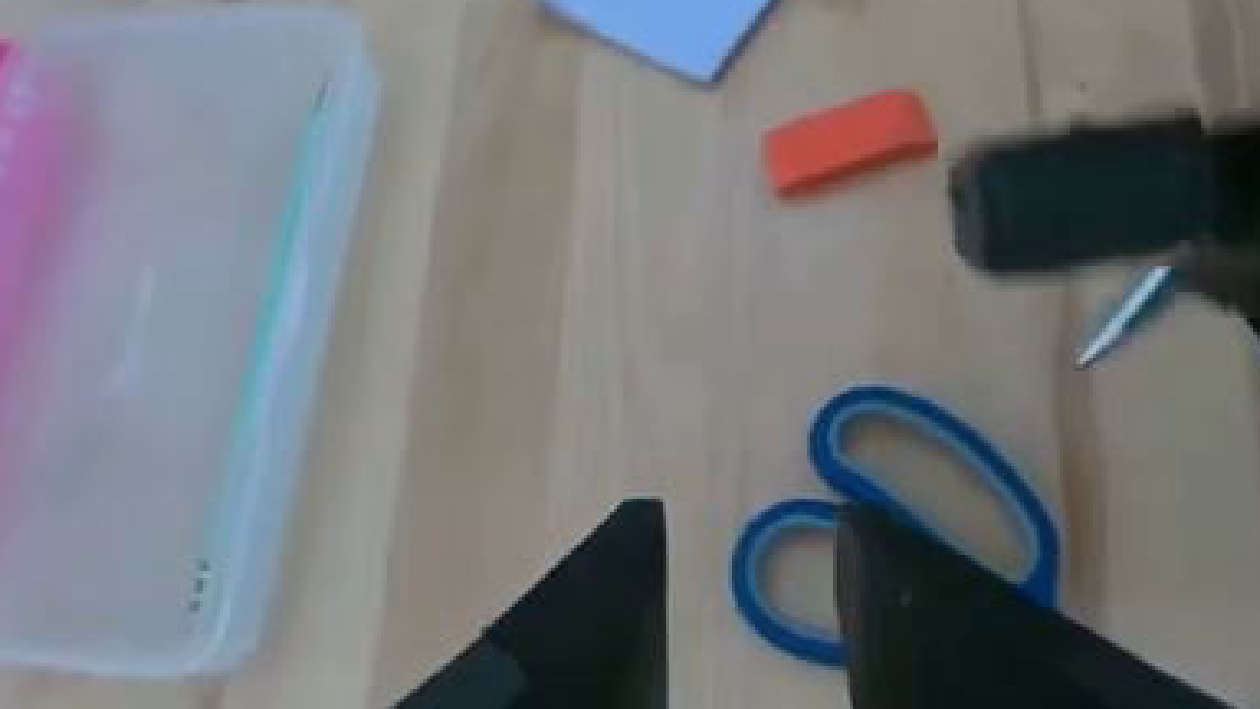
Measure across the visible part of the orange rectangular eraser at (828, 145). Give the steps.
Physical span ~ 5.0 cm
Edges: (764, 164), (928, 117)
Span in the image = sqrt((928 - 764)**2 + (164 - 117)**2) = 171 px
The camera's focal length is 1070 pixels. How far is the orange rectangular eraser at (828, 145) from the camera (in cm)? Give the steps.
Depth = focal length * physical span / span in the image = 1070 * 5.0 / 171 = 31.3 cm
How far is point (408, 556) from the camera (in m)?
0.307
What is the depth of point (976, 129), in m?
0.314
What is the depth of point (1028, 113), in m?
0.311
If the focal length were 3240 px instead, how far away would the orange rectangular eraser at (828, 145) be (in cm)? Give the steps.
Depth = focal length * physical span / span in the image = 3240 * 5.0 / 171 = 94.7 cm
